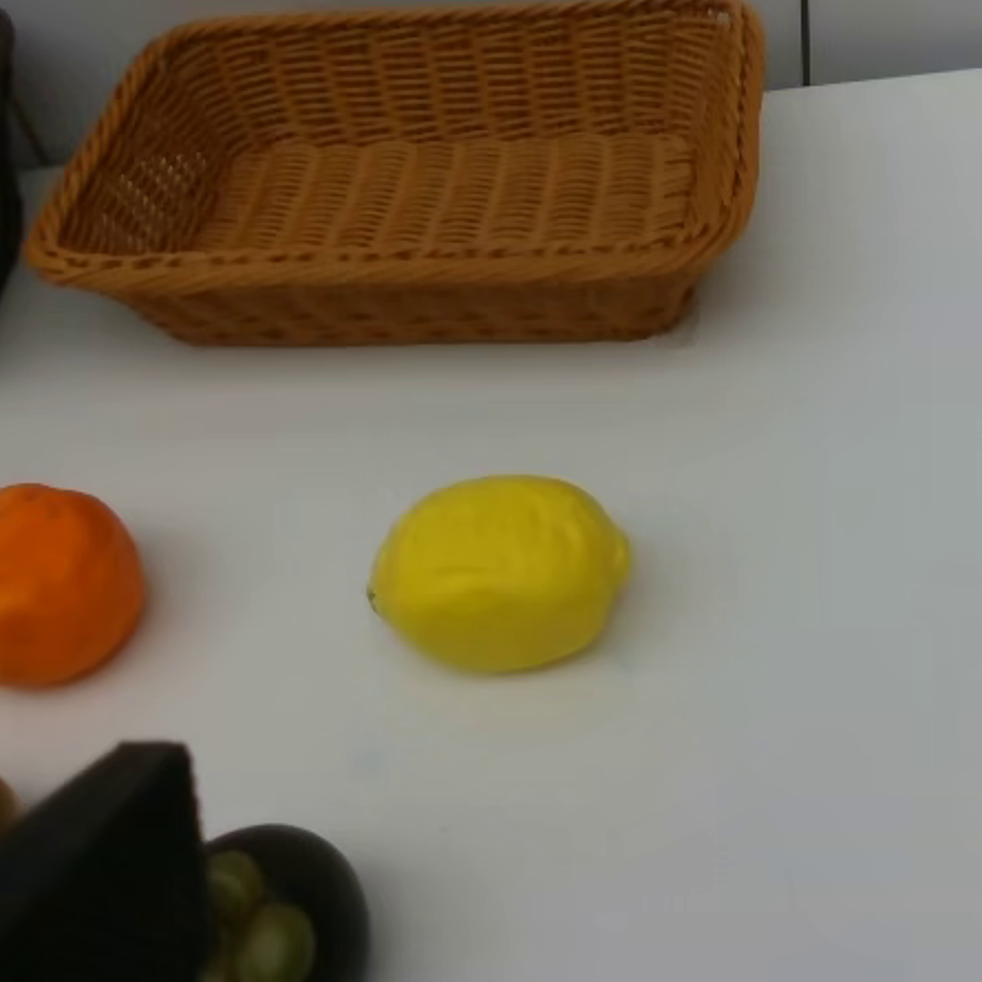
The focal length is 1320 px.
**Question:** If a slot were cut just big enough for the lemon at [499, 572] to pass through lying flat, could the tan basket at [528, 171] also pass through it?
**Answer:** no

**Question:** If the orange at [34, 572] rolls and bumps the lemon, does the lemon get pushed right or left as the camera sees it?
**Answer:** right

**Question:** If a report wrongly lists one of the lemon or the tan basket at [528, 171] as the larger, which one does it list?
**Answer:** the lemon

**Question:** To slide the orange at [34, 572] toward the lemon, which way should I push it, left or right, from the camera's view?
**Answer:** right

